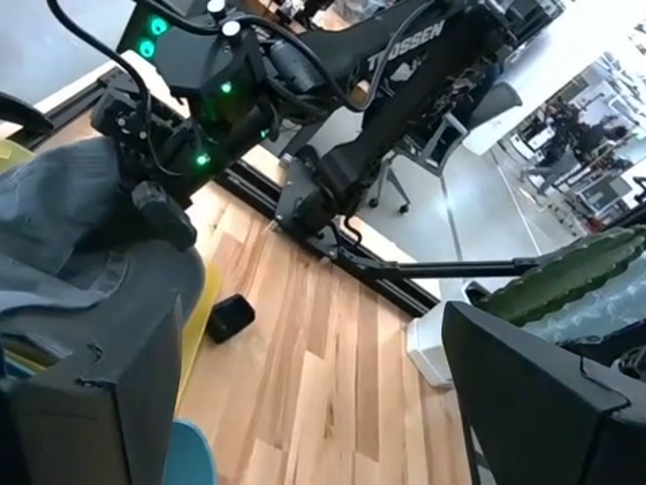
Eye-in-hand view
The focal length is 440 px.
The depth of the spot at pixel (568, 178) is 487.1cm.
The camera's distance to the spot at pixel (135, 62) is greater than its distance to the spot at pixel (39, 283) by 34.6cm.
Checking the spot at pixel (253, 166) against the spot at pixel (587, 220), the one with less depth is the spot at pixel (253, 166).
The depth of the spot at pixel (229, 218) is 66.0cm.
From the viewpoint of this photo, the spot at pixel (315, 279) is 70.7cm away.
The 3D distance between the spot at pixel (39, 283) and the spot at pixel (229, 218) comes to 30.2cm.
